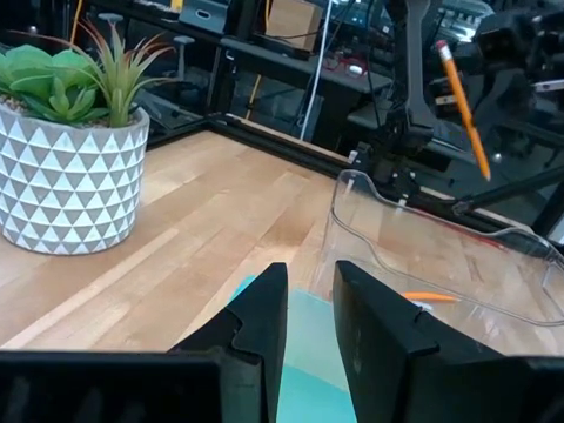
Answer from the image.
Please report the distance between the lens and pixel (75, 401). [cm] 3.5 cm.
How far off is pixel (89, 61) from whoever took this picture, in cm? 31.4 cm.
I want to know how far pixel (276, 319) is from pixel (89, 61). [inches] 12.7 in.
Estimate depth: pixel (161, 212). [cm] 45.1 cm.
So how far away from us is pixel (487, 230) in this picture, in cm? 68.9 cm.
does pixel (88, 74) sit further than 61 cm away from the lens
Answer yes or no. No.
